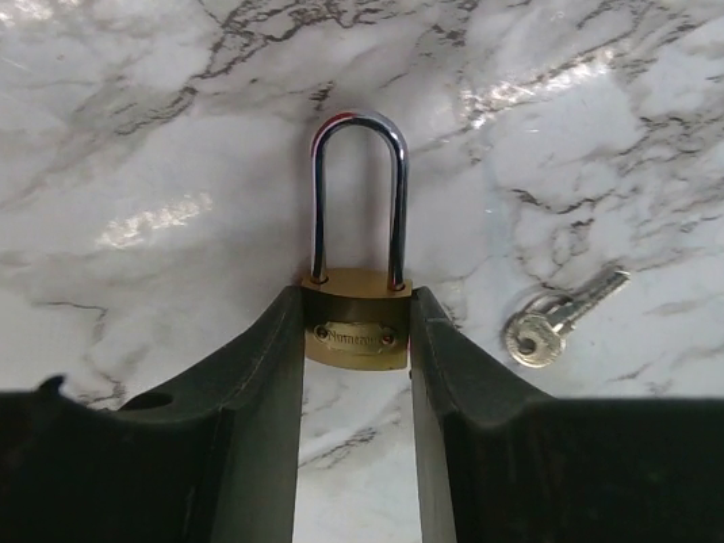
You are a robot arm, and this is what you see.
(1) If the brass padlock should be pushed toward the key at <536, 332>, do the fingers go on its left or right side in the camera image?
Solution: left
(2) Exchanging the key at <536, 332> with the brass padlock, does the key at <536, 332> travel toward the image's right or left side?
Solution: left
